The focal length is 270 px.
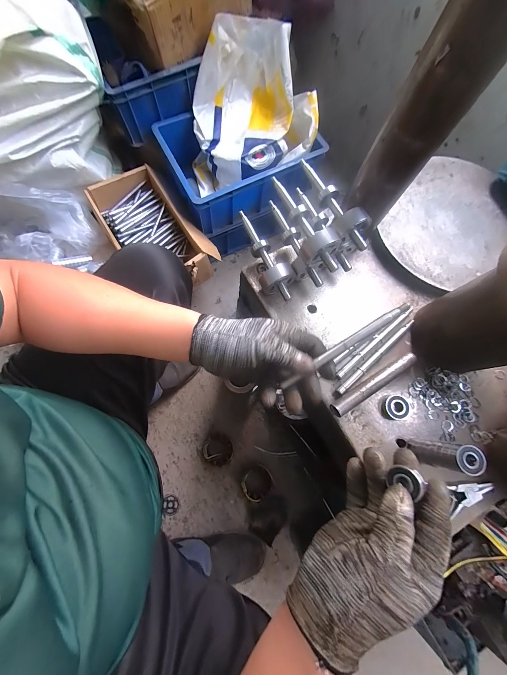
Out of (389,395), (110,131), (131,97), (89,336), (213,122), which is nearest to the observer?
(89,336)

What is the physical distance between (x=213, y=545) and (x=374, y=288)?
692mm

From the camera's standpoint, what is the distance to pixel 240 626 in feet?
1.031

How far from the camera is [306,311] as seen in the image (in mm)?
421

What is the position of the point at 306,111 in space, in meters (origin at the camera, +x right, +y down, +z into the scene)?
(0.129, -0.571, 0.679)

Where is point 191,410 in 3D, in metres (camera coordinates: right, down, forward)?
(-0.189, 0.218, 0.787)

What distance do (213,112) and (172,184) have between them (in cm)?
26.8

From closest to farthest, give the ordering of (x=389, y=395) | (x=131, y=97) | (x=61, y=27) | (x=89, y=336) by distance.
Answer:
(x=89, y=336)
(x=389, y=395)
(x=61, y=27)
(x=131, y=97)

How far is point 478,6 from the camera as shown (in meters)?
0.194

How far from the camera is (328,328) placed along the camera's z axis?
41.9cm

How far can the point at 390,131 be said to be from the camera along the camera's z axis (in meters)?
0.286

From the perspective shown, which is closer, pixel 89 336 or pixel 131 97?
pixel 89 336

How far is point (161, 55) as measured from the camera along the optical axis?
612 millimetres

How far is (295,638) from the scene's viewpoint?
0.733ft

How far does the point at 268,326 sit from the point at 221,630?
361 millimetres

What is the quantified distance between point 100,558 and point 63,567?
4.2cm

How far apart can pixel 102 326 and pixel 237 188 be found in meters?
0.533

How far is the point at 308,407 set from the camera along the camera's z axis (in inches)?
30.01

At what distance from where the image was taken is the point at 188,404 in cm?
79.1

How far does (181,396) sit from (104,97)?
78.4 cm

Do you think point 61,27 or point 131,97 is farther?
point 131,97

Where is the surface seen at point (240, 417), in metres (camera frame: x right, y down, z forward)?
(-0.044, 0.234, 0.784)

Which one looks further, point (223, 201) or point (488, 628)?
point (223, 201)
